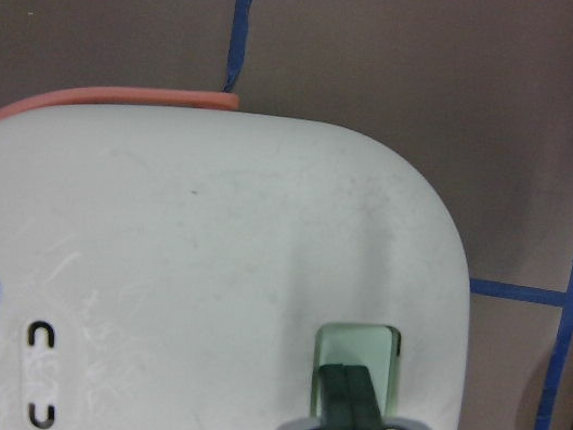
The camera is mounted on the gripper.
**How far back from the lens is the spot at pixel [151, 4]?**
About 318 mm.

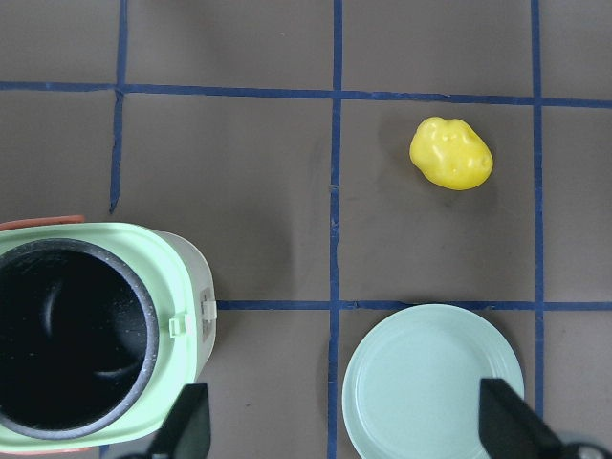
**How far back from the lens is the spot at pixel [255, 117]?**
About 500 mm.

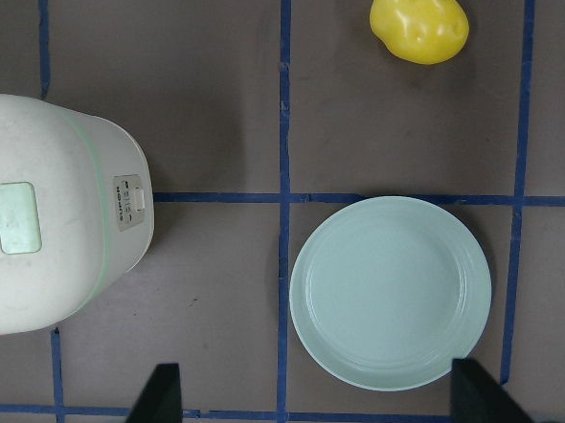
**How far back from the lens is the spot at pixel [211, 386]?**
About 486 mm.

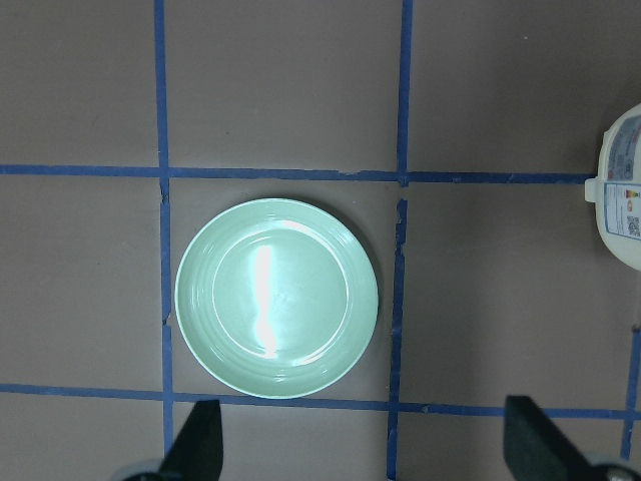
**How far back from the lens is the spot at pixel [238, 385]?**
About 483 mm.

